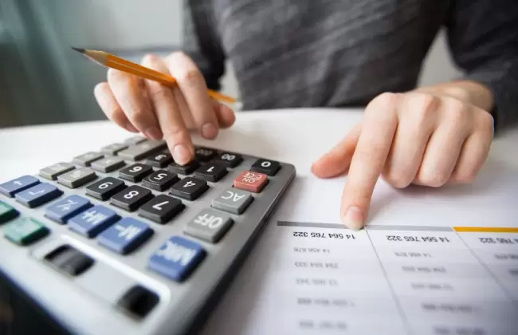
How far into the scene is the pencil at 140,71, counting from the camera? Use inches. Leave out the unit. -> 10.6
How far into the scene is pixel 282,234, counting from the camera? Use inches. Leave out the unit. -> 7.6
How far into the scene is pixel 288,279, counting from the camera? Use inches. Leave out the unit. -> 6.5
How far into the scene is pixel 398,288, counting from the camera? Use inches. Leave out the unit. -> 6.2
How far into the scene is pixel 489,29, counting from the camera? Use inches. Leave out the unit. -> 15.9
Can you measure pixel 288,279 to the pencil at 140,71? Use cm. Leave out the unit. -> 20.8
